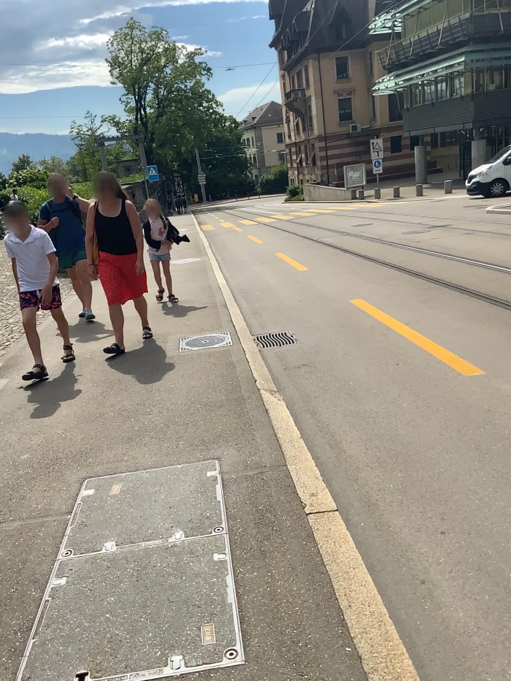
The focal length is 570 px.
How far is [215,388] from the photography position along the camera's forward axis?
4.20 m

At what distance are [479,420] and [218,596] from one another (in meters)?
2.01

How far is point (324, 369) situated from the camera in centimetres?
452

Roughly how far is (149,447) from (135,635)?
4.88 feet

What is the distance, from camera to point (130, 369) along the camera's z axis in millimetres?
4762

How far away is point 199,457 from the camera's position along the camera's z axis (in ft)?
10.4

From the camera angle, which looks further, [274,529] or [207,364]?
[207,364]

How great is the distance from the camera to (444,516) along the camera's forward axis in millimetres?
2525

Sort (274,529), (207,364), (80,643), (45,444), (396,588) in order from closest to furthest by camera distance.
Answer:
(80,643) < (396,588) < (274,529) < (45,444) < (207,364)

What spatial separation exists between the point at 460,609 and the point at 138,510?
1457mm

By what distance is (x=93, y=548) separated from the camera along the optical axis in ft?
7.98

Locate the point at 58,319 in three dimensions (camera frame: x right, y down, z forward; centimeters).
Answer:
(-159, -11, 459)

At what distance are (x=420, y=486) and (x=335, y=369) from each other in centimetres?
181

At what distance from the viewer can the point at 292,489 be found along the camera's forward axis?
2.74 metres

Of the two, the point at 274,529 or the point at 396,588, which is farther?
the point at 274,529

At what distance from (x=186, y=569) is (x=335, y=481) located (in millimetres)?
984

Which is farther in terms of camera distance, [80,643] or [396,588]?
[396,588]

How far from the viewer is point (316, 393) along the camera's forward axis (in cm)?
408

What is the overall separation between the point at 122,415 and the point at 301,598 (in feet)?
7.00

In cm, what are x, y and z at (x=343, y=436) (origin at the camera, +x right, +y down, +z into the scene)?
(54, 63, 342)

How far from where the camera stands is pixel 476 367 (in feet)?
13.9

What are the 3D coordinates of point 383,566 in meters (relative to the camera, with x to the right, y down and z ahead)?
(0.51, 0.93, 2.26)

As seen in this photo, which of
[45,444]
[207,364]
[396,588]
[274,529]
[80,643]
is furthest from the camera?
[207,364]
